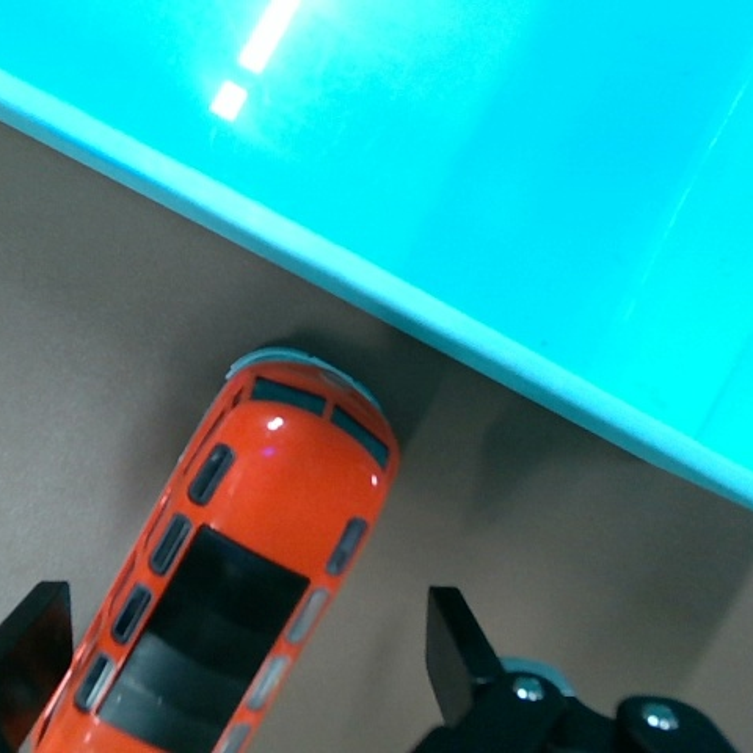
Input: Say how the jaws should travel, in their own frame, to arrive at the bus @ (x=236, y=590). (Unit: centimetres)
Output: left 0.2 cm / up 1.7 cm / back 2.9 cm
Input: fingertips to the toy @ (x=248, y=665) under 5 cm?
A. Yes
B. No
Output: A
